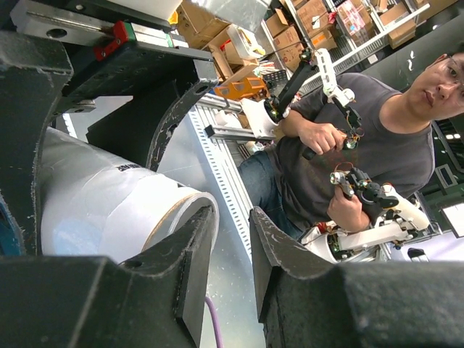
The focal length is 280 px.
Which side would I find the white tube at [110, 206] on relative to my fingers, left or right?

Left, I think.

